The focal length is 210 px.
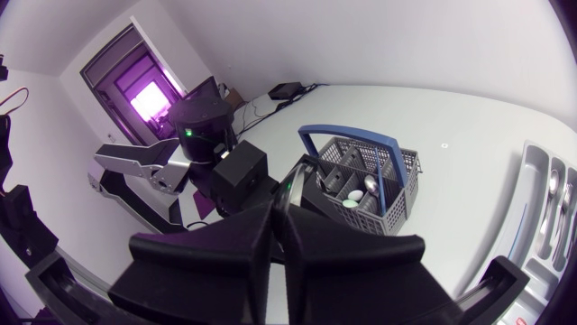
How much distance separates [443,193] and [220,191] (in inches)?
16.83

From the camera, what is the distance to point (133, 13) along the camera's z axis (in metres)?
1.76

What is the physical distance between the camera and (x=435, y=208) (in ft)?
1.04

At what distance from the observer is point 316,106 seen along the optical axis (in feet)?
3.06

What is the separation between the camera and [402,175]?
269 millimetres

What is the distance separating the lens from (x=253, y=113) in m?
1.35

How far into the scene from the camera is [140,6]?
1.77 meters

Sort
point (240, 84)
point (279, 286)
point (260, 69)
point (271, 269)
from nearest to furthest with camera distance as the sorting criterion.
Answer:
point (279, 286)
point (271, 269)
point (260, 69)
point (240, 84)

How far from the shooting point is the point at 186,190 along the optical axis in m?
1.04

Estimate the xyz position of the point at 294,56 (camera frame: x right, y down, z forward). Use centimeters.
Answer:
(8.1, -55.1, 109.1)

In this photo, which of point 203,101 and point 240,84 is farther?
point 240,84

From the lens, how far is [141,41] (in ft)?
6.63

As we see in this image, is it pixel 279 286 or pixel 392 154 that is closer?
pixel 392 154

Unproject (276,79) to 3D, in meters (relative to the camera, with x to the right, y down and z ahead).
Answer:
(-0.029, -0.535, 1.457)

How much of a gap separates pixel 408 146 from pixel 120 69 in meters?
4.83

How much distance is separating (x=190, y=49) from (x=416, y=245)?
3.03 meters

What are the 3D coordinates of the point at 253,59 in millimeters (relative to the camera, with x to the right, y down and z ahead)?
(-204, -719, 1463)

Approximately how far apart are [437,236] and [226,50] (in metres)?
1.96

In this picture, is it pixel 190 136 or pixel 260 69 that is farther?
pixel 260 69

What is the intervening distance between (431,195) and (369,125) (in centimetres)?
33.7

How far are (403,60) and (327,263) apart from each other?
797 mm

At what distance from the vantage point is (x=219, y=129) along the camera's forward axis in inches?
7.56

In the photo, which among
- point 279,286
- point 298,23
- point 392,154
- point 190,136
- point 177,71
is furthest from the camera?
point 177,71
